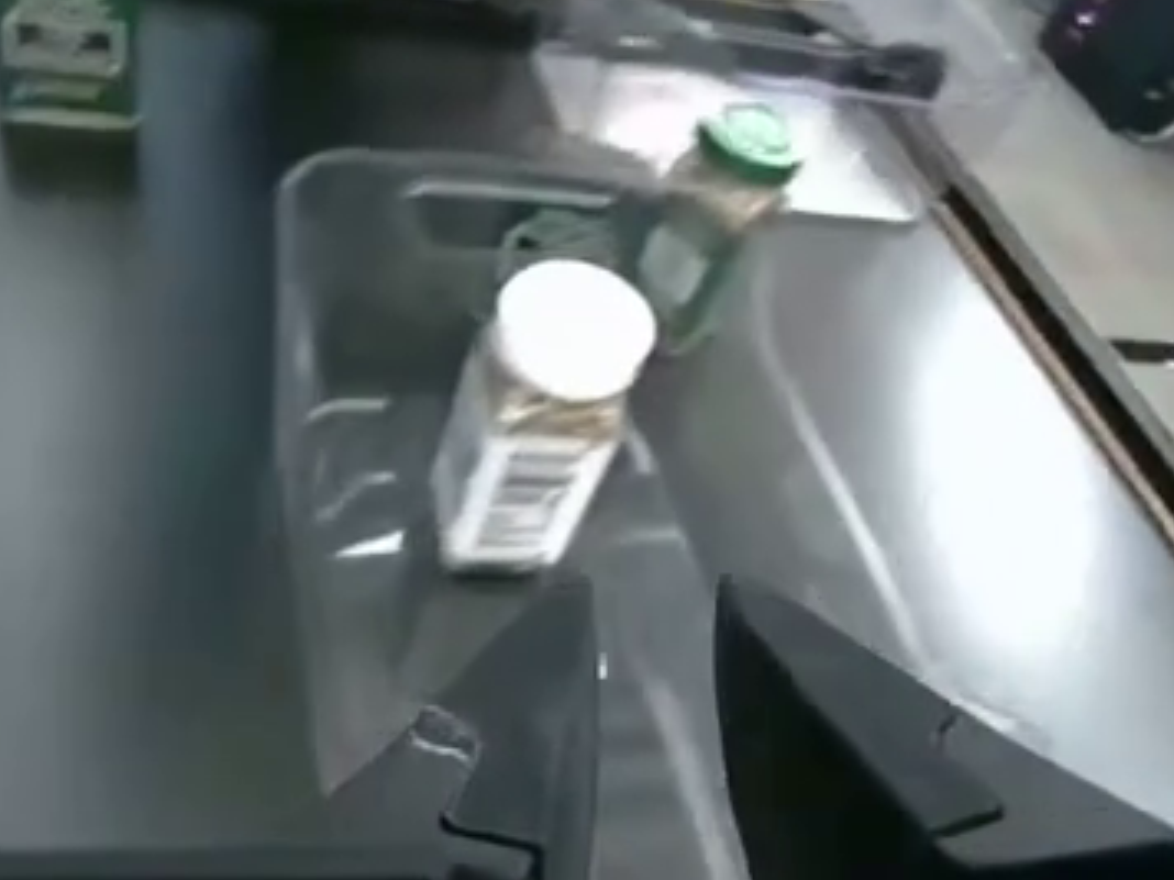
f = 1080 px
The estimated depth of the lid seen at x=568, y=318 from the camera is 312 mm.
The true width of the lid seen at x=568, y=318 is 46 mm.
